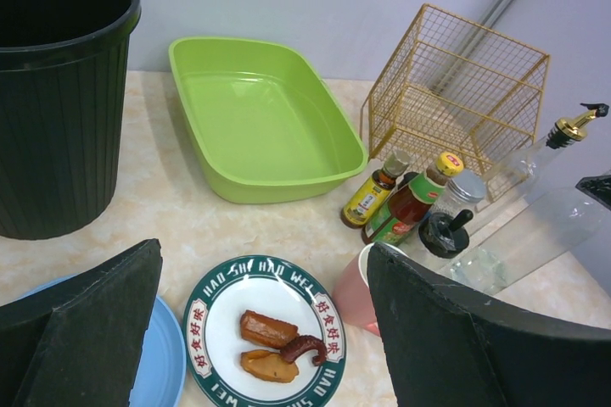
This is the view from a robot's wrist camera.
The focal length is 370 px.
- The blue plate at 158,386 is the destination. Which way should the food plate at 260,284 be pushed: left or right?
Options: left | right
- left
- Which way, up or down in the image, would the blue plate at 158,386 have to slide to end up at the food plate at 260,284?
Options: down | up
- up
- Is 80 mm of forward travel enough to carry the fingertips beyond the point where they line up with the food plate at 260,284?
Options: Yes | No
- No
